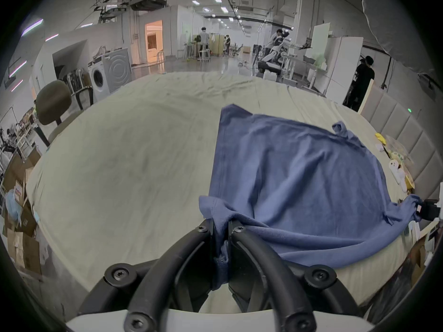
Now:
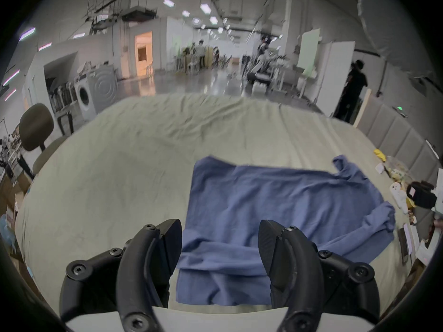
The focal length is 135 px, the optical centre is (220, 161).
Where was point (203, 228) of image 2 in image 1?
[230, 144]
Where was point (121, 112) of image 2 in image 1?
[145, 83]
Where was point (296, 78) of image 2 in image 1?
[307, 69]
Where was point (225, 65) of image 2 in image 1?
[235, 53]
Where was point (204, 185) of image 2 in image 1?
[230, 121]
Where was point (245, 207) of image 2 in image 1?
[262, 135]
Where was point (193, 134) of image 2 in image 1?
[216, 95]
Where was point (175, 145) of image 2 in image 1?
[202, 101]
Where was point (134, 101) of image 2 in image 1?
[156, 77]
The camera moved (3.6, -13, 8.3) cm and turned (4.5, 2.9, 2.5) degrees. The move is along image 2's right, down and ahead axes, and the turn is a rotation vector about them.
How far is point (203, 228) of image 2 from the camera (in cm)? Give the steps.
In image 1: (230, 144)
Lens distortion: too large to triangulate
Estimated depth ≈ 21.4 cm
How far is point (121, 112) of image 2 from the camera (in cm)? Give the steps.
In image 1: (145, 83)
Lens distortion: too large to triangulate
Estimated depth ≈ 57.4 cm
